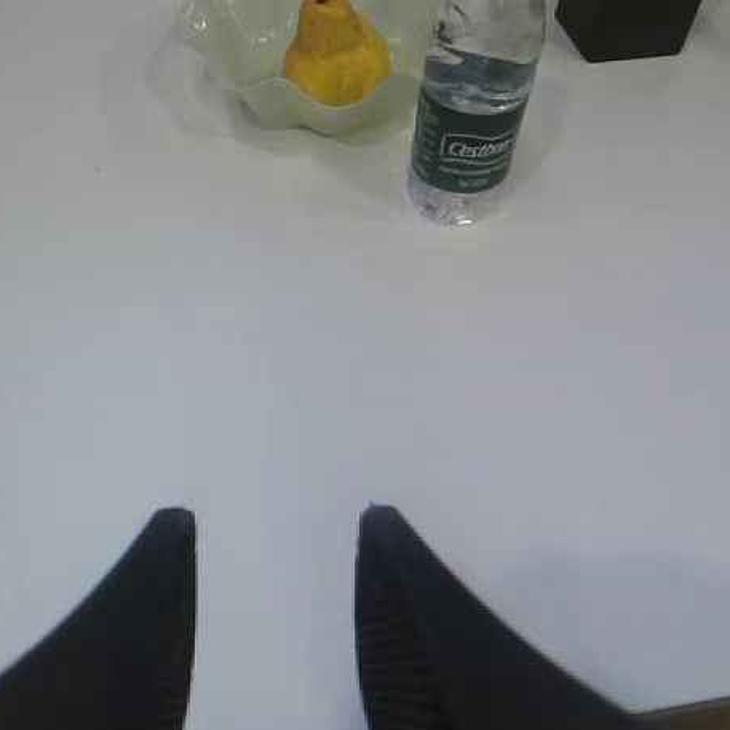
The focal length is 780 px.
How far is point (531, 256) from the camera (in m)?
0.470
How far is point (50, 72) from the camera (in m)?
0.612
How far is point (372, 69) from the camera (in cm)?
52.7
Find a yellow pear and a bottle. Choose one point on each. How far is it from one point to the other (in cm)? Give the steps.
Yellow pear: pixel (336, 59), depth: about 51.4 cm
Bottle: pixel (489, 40), depth: about 39.9 cm
Difference in the image plane: about 7.5 cm
Depth difference = 51.4 - 39.9 = 11.5 cm
Straight-line distance = sqrt(difference in the image plane^2 + depth difference^2) = sqrt(7.5^2 + 11.5^2) = 13.7 cm
